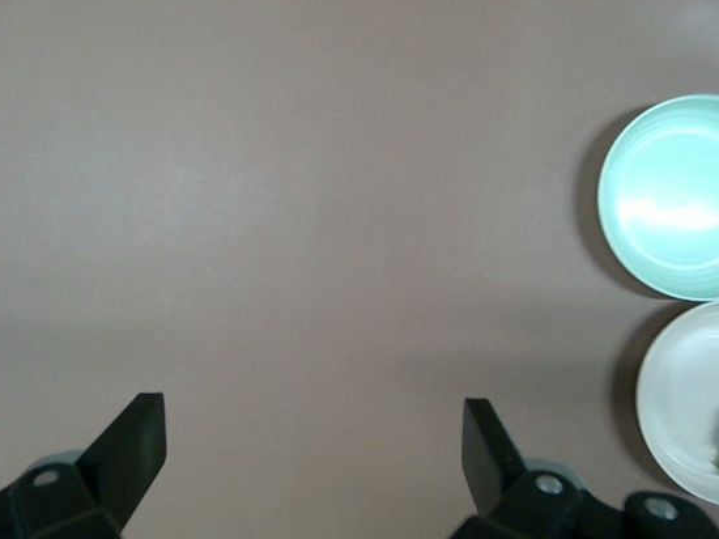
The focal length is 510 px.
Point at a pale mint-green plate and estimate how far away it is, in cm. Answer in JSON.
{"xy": [680, 173], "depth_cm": 50.2}
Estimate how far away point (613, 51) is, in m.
0.511
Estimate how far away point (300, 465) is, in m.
0.505
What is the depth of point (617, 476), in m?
0.502
